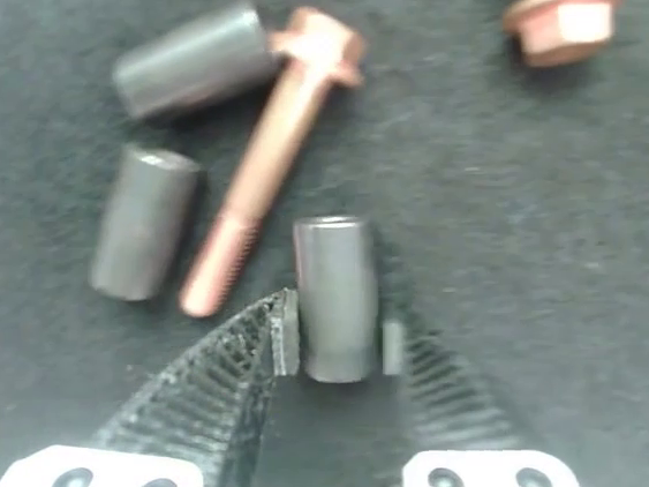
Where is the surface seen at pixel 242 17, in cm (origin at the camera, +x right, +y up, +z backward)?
(-1.9, 5.1, -11.7)

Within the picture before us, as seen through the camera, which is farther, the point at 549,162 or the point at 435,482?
the point at 549,162

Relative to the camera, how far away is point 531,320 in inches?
4.92

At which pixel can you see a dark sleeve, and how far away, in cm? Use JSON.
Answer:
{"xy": [337, 269], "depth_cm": 11.5}

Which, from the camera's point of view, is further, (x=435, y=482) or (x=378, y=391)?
(x=378, y=391)

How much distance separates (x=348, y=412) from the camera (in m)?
0.142

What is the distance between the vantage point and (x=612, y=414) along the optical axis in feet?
0.402

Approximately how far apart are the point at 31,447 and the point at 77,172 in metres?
0.096

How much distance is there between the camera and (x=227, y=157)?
0.142 m

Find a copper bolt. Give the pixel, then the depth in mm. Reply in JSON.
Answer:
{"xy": [265, 177], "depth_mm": 126}

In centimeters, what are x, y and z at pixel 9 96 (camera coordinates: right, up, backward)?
(-9.9, 4.6, -16.2)

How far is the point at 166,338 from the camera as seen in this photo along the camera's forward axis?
0.157 m

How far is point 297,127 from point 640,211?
7.7 cm

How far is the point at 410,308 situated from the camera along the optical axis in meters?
0.133

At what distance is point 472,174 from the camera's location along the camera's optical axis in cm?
12.4

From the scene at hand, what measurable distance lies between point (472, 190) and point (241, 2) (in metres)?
0.070

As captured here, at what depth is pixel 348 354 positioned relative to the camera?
119 mm

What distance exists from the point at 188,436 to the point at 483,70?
9.7 centimetres
